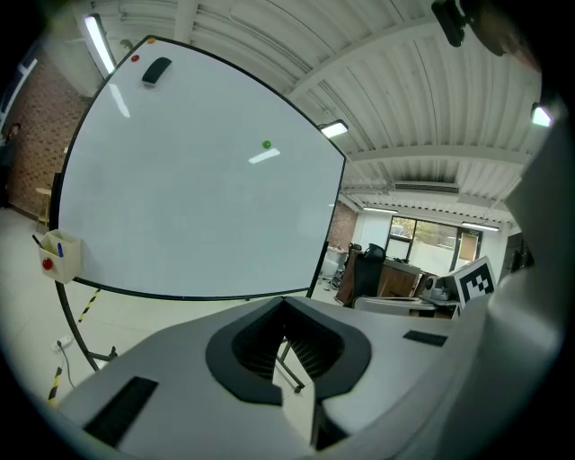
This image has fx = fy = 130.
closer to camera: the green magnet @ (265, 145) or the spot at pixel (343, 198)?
The green magnet @ (265, 145).
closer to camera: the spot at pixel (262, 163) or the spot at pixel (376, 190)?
The spot at pixel (262, 163).
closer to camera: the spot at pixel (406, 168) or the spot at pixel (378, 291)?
The spot at pixel (378, 291).
